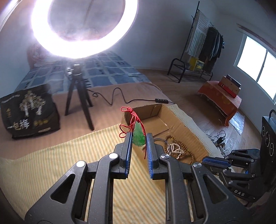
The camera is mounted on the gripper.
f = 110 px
- How distant is the green jade pendant at 137,136 from the spot at pixel 197,90?
A) 205 cm
B) 693 cm
C) 377 cm
D) 1275 cm
- A
- Relative to the camera, is the spot at pixel 161,118 farther off than the spot at pixel 61,165?
A) Yes
B) No
- A
- Of the spot at pixel 197,90 and the green jade pendant at 137,136, which is a longer way from the camera?
A) the spot at pixel 197,90
B) the green jade pendant at 137,136
- A
